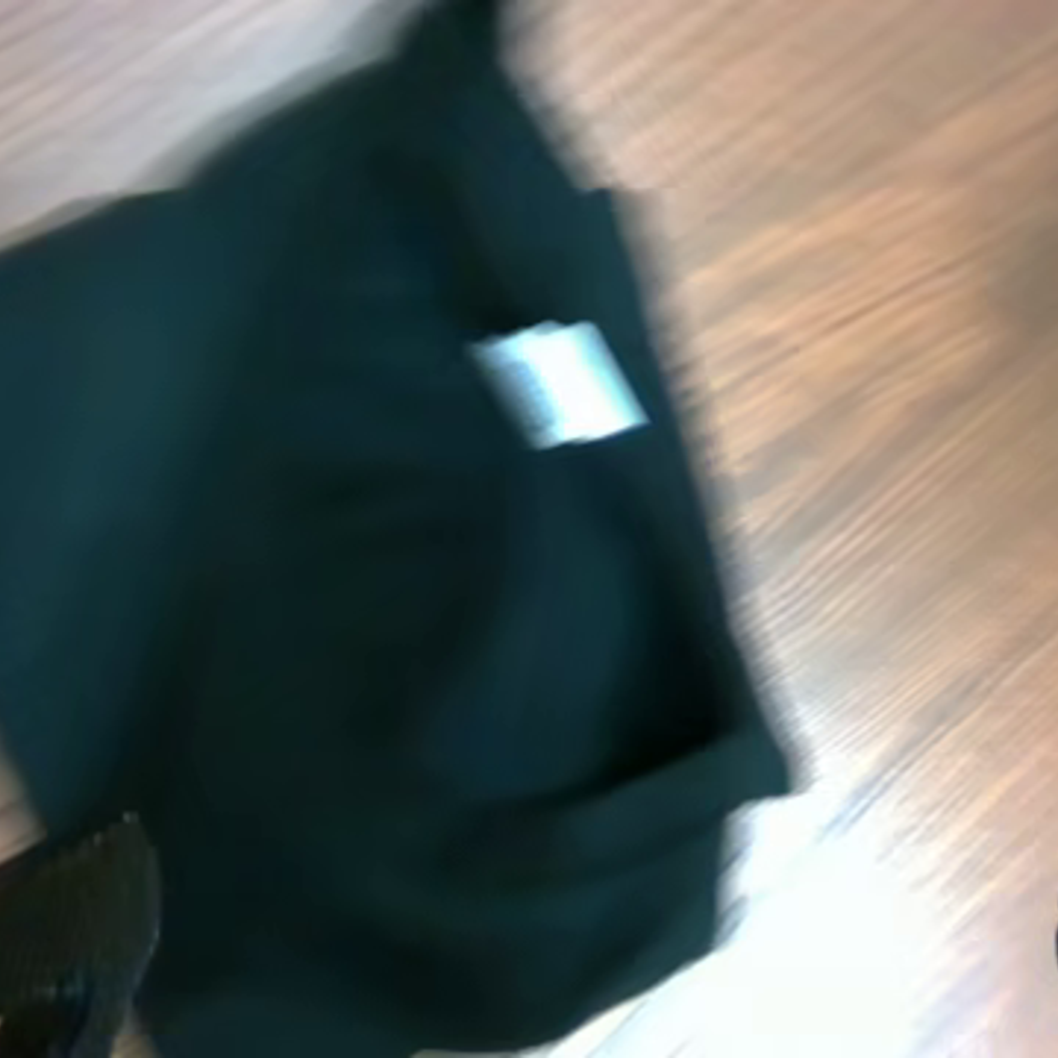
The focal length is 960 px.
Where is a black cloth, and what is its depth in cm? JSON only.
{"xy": [339, 621], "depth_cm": 26.7}
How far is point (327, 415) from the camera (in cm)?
25.9
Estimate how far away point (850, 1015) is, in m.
0.333
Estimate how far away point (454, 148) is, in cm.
25.6
